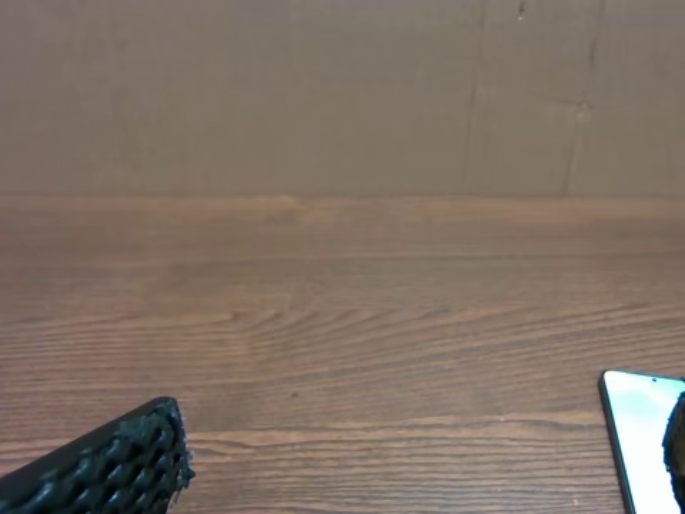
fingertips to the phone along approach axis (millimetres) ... 177
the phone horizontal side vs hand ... right
